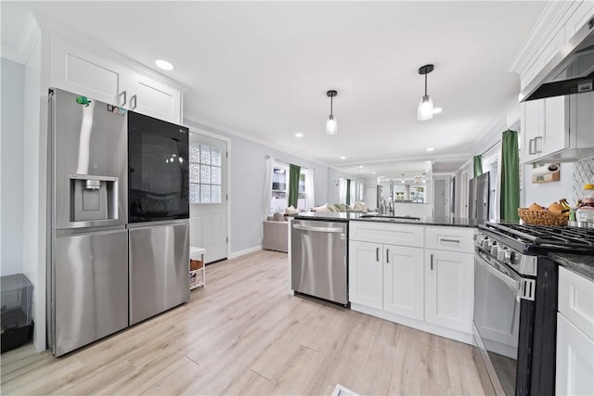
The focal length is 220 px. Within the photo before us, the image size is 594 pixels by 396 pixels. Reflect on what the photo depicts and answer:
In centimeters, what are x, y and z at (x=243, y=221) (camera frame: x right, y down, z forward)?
(-108, 47, 448)

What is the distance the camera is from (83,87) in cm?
175

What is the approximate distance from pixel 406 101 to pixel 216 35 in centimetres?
239

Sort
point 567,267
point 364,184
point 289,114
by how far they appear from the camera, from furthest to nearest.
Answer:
point 364,184 → point 289,114 → point 567,267

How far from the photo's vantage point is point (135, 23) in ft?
5.31

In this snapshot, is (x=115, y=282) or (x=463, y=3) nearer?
(x=463, y=3)

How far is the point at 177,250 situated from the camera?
2.23 metres

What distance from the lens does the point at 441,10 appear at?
1.47 m

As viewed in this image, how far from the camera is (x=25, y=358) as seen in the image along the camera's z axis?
1.54 meters

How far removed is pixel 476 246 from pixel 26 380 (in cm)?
304

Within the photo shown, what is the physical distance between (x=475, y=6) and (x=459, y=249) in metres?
1.67

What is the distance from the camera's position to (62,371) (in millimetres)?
1431

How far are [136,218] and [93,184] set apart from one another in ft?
1.32

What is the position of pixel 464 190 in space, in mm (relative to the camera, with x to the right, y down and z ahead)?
(4945, -219, 6527)

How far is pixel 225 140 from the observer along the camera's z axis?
406cm

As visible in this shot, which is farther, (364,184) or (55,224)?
(364,184)

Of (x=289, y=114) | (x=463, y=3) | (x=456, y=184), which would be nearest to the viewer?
(x=463, y=3)

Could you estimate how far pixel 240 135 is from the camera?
4.39m

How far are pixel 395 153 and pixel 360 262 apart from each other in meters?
4.95

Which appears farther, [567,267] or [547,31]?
[547,31]

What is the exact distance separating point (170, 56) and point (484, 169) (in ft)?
19.0

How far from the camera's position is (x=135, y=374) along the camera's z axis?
1.41 metres

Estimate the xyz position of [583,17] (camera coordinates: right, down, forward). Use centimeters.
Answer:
(159, -101, 123)
